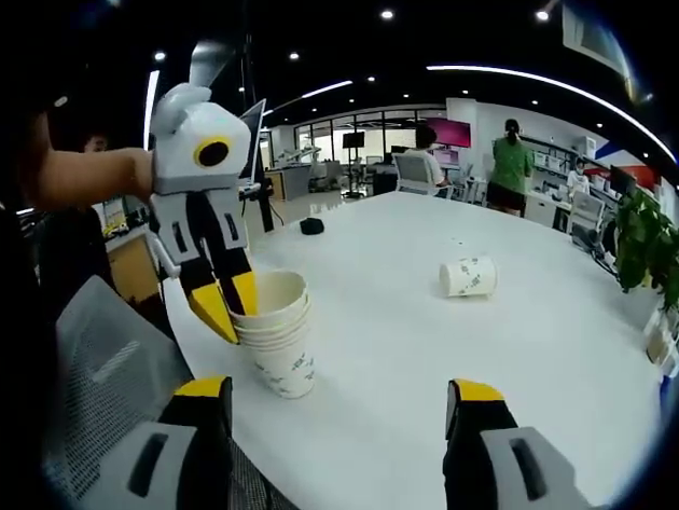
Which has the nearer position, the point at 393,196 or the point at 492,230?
the point at 492,230

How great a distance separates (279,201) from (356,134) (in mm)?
2258

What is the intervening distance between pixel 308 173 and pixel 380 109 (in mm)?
2581

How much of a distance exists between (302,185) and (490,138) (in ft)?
14.346

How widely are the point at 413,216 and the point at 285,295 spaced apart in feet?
2.190

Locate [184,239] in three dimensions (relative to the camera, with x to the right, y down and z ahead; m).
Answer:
(-0.113, -0.013, 0.139)

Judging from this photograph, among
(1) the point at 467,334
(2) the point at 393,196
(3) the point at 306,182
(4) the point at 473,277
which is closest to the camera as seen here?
(1) the point at 467,334

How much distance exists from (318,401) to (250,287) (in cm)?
13.2

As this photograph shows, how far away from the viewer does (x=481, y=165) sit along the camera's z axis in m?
3.795

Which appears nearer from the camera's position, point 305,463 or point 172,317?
point 305,463

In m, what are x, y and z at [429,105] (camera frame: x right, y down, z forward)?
(2.185, -3.737, 4.376)

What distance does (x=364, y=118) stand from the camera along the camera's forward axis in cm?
515.2

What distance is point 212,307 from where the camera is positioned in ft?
0.447

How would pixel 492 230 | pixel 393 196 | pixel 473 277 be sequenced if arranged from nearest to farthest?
pixel 473 277 < pixel 492 230 < pixel 393 196

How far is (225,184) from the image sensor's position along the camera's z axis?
0.174 metres

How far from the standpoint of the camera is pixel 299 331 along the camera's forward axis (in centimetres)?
16.2

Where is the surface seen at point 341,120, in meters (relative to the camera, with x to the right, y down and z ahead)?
(0.046, -3.608, 5.293)

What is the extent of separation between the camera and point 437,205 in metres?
0.927

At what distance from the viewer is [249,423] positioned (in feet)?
0.536

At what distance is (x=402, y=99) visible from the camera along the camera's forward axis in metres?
4.508

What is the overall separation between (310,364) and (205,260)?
131 millimetres

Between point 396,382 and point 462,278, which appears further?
point 462,278

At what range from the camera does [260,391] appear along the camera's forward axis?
0.655 ft
